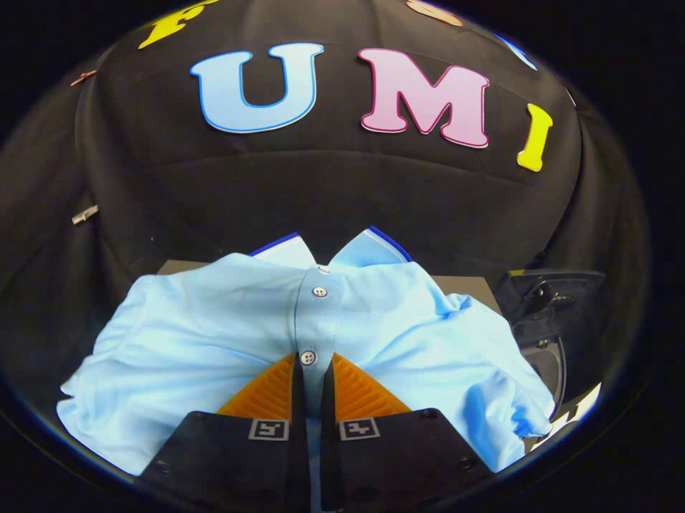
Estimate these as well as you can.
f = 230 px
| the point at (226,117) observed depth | 413 mm |
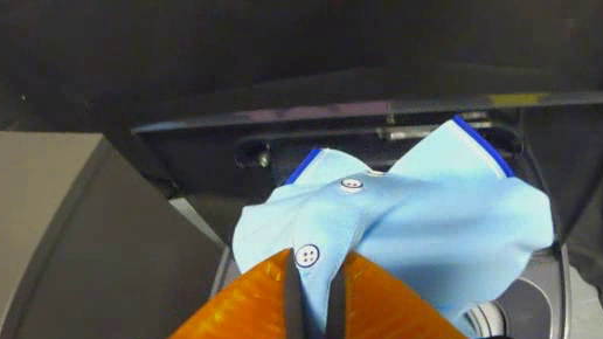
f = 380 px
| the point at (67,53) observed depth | 713 mm |
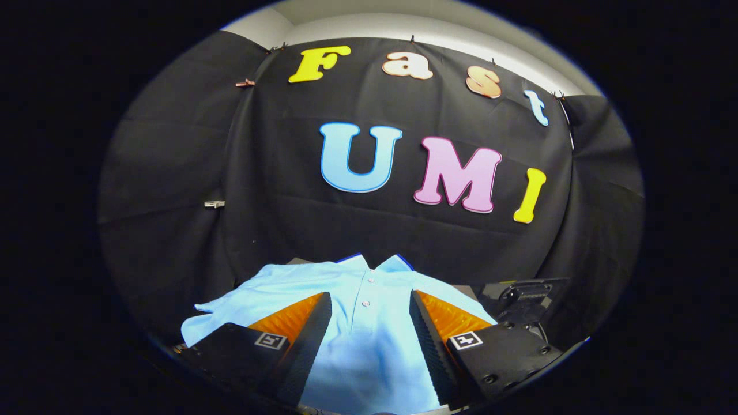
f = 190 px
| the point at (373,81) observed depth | 603 mm |
